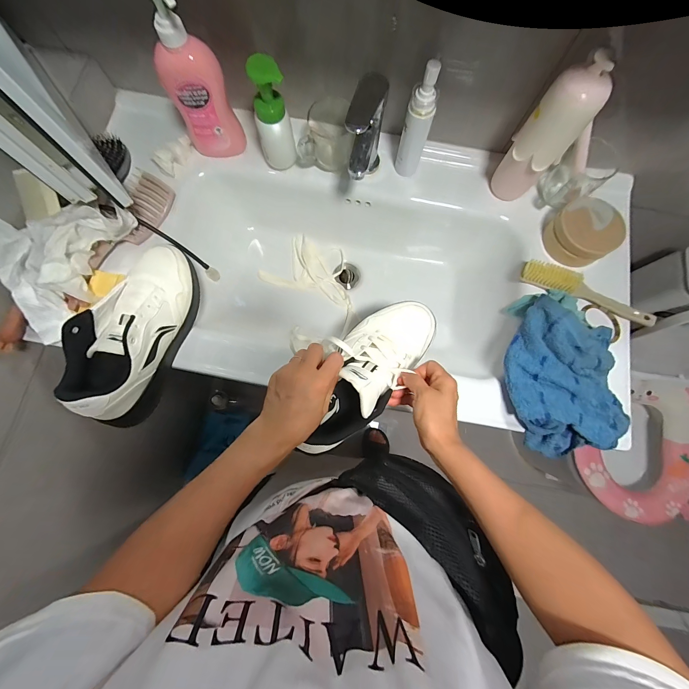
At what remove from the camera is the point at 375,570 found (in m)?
0.253

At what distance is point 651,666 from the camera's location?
195mm

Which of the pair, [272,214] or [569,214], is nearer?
[569,214]

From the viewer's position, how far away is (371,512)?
0.331m

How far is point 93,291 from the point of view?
49.2 cm

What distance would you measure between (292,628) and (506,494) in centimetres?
21.4

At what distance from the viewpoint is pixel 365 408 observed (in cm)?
36.5

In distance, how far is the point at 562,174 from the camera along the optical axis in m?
0.537

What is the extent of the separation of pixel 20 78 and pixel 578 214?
79.1cm

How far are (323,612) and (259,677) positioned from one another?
6.7 centimetres

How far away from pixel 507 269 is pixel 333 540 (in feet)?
1.758

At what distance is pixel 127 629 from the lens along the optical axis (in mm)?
216

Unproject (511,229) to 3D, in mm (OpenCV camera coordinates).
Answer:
(311, -214, 562)

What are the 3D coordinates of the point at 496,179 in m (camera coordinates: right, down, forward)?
(0.278, -0.301, 0.553)

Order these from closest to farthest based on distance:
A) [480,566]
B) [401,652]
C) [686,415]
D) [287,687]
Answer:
[287,687], [401,652], [480,566], [686,415]

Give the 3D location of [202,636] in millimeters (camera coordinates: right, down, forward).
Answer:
(-88, 181, 188)

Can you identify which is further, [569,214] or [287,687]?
[569,214]

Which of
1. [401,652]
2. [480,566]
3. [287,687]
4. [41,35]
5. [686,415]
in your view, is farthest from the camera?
[686,415]

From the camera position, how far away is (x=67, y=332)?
1.258ft

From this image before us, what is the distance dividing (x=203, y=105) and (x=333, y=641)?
2.173 ft

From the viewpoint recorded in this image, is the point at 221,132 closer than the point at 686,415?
Yes

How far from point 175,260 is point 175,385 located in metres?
0.643

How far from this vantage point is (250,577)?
23.9cm
